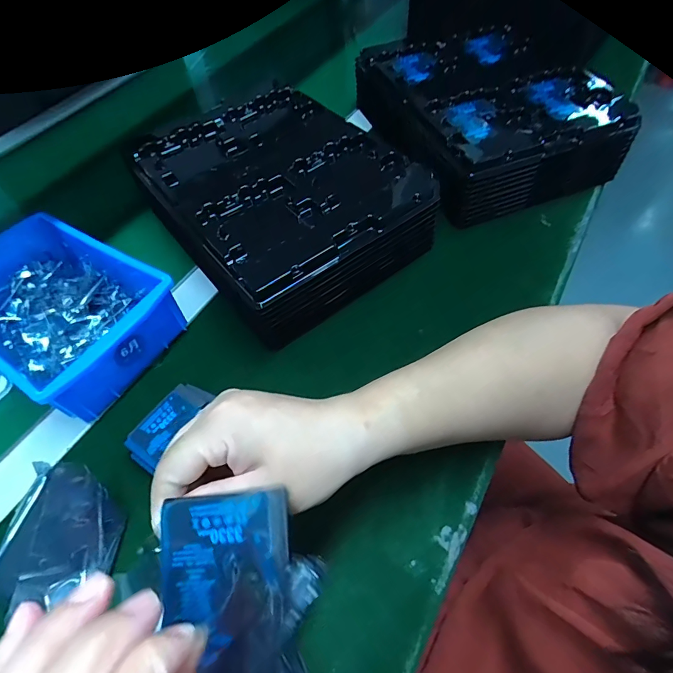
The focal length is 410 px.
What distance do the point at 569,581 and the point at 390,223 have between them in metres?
0.29

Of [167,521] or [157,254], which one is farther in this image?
[157,254]

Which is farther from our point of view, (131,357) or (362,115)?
(362,115)

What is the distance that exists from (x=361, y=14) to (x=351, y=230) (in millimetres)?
1063

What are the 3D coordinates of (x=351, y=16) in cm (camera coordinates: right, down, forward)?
(4.2, -86.4, 111.7)

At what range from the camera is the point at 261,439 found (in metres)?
0.19

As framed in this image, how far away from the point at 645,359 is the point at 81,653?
0.30 metres

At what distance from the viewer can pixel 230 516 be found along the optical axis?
186 millimetres

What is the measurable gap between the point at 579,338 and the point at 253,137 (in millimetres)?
376

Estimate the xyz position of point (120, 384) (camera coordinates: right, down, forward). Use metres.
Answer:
(-0.183, 0.041, 0.351)

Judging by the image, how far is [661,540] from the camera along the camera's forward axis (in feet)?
0.76

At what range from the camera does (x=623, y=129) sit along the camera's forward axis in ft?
1.38

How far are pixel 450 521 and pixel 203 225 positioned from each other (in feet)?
1.06

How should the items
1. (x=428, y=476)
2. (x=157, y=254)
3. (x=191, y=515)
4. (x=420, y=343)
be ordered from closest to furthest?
(x=191, y=515)
(x=428, y=476)
(x=420, y=343)
(x=157, y=254)

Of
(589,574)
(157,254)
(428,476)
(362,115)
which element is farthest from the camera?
(362,115)

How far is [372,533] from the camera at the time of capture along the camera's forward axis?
0.938 ft

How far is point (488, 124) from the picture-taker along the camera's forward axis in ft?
1.44

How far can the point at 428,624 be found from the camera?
255 millimetres

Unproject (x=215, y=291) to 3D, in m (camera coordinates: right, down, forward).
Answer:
(-0.124, -0.046, 0.421)

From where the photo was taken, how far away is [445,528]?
0.28 metres

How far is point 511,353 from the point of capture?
0.26 meters

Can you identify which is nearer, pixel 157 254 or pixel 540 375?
pixel 540 375

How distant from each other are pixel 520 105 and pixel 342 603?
1.605 feet
